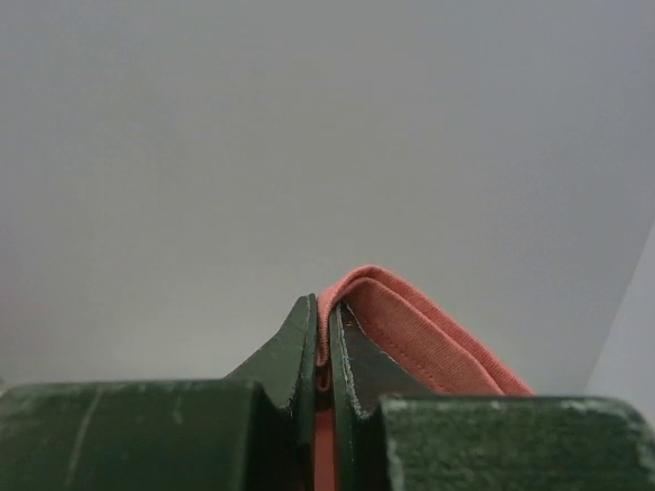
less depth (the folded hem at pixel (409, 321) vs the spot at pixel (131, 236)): folded hem at pixel (409, 321)
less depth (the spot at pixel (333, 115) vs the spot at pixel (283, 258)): spot at pixel (333, 115)
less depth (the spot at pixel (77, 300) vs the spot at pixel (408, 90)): spot at pixel (408, 90)
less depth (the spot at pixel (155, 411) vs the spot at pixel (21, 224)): spot at pixel (155, 411)
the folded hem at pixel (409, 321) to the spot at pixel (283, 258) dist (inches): 20.8
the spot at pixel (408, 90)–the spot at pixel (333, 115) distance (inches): 3.7
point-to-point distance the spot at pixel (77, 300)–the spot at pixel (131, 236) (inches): 7.7
